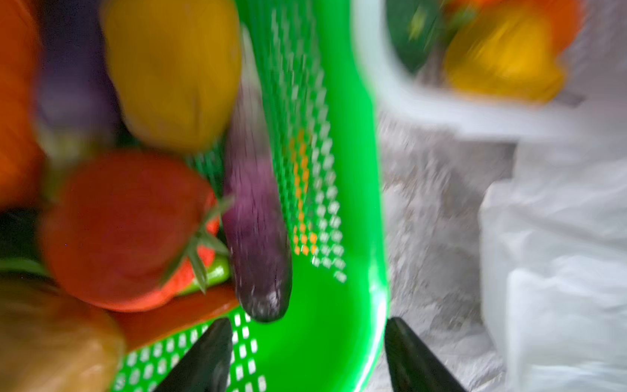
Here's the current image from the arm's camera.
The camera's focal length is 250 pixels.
closest to lens, the yellow vegetable at (171, 57) or the purple eggplant at (257, 232) ... the yellow vegetable
depth at the surface at (414, 14) ... 149 millimetres
depth at the surface at (115, 269) ... 104 millimetres
d(the yellow vegetable at (171, 57), the surface at (225, 376)) ... 119 millimetres
the surface at (196, 381) camera range ... 62 millimetres
which nearer the surface at (280, 159) vs the surface at (449, 275) ... the surface at (280, 159)
the surface at (225, 376) or the surface at (300, 113) farther away ... the surface at (300, 113)
